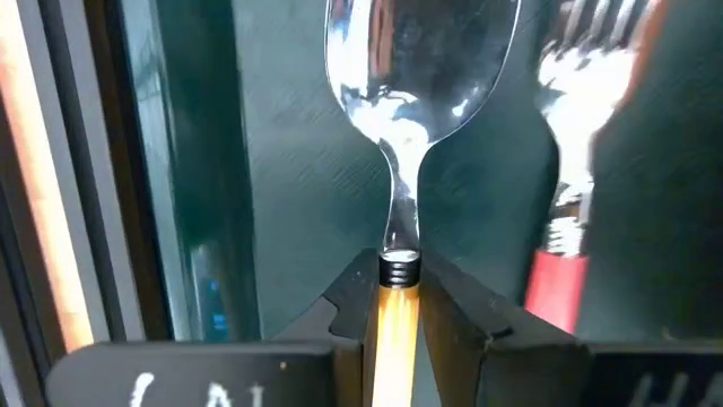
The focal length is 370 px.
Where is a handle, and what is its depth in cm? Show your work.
Pixel: (558, 271)
Edges: (528, 286), (581, 295)
Size in pixels = sqrt((581 - 528)^2 + (295 - 286)^2) = 54 px
Actual size: about 1.6 cm
Depth = focal length * actual size / size in pixels = 370 * 1.6 / 54 = 11.0 cm
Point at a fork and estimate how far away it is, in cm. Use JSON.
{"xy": [595, 40], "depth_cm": 9.8}
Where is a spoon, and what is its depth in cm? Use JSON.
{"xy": [418, 50], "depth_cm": 8.2}
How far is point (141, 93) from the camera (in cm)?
10.9
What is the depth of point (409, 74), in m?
0.084
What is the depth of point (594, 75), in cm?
10.0
